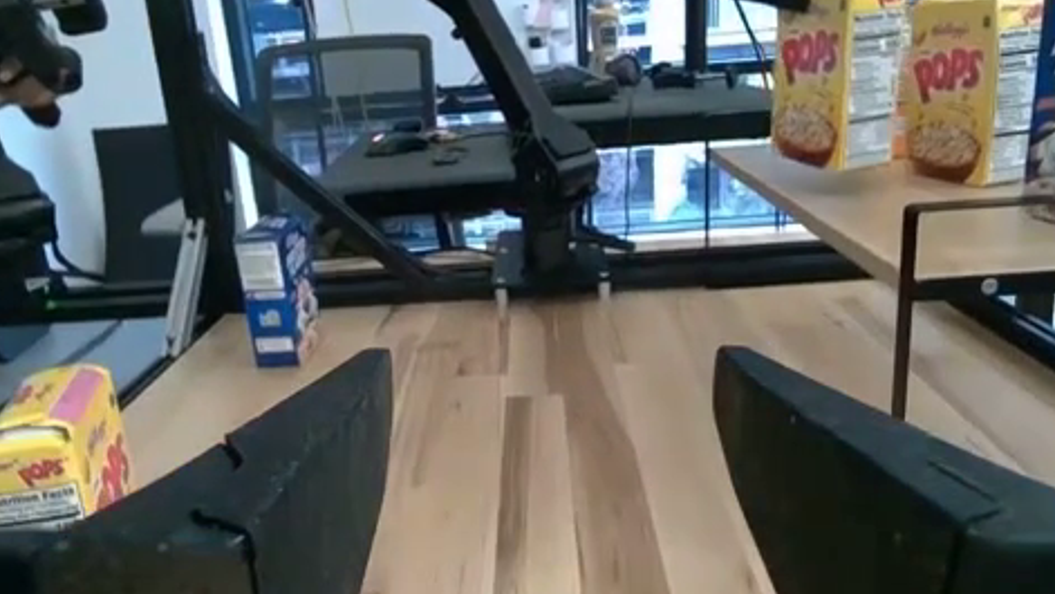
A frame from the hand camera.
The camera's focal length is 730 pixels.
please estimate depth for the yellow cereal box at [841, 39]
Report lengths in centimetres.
44.9cm
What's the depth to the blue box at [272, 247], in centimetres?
61.8cm
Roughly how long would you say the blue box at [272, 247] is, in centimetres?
13.2cm
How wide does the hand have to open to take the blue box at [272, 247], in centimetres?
6.1cm
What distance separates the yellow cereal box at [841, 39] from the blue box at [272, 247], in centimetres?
45.7cm
